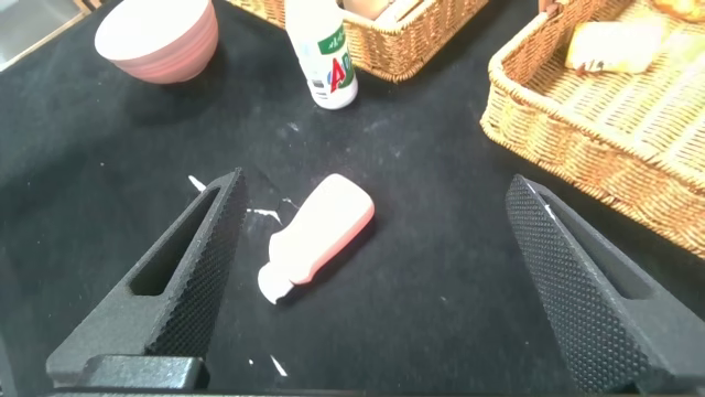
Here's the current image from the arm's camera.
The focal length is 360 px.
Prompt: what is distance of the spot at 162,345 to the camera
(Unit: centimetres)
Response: 7.2 cm

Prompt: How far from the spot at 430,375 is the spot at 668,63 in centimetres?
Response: 34.5 cm

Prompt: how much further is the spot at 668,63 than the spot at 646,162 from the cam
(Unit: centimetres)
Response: 9.1 cm

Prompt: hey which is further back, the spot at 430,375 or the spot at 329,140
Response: The spot at 329,140

